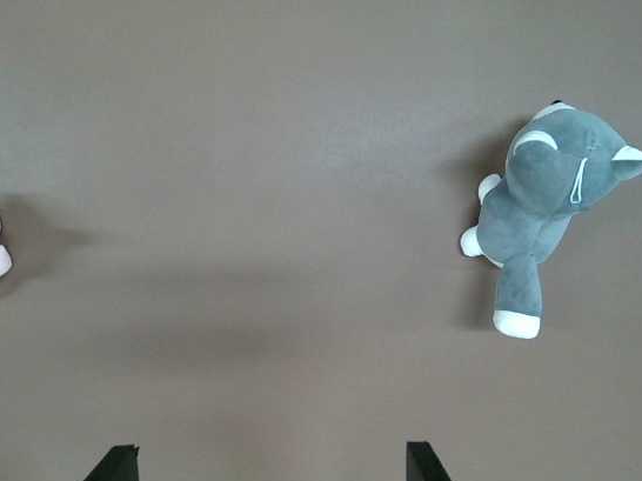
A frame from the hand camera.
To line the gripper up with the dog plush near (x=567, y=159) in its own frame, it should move 11.1 inches to the right and 6.0 inches up.
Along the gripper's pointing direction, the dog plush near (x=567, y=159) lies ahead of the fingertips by 12.3 inches.
